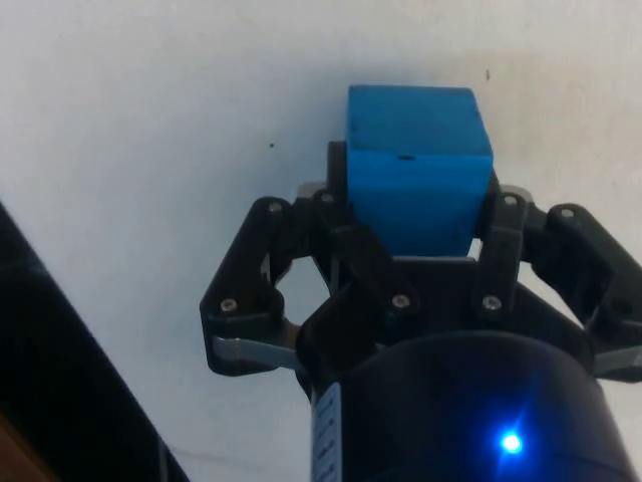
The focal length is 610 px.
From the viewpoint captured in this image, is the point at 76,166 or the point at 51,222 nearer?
the point at 76,166

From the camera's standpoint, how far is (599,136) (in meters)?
0.302

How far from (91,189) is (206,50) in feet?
0.388

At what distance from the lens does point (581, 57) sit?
10.88 inches

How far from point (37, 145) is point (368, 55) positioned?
0.190 meters

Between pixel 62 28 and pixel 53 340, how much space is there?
0.255 m

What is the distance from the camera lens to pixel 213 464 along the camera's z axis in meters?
0.564

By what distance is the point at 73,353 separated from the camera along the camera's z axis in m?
0.472

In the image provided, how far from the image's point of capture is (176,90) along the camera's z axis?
308mm

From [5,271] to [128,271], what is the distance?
8.8cm

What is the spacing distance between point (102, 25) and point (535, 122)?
0.212 m

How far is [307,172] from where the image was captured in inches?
13.12

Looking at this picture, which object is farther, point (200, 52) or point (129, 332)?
point (129, 332)

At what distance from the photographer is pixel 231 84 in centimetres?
30.3

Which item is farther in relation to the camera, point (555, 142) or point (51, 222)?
point (51, 222)

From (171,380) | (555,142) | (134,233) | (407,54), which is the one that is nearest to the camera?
(407,54)

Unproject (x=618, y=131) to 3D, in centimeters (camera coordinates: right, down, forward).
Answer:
(14.3, -5.9, 29.8)

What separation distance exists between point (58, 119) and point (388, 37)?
17.9cm

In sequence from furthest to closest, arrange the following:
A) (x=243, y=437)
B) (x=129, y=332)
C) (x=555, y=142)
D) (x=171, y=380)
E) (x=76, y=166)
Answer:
(x=243, y=437) > (x=171, y=380) > (x=129, y=332) > (x=76, y=166) > (x=555, y=142)

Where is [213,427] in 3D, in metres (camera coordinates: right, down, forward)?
(-0.093, 0.149, 0.521)

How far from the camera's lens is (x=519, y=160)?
12.40 inches

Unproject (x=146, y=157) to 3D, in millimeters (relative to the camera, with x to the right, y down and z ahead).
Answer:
(-97, -52, 338)

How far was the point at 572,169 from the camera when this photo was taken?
1.034ft
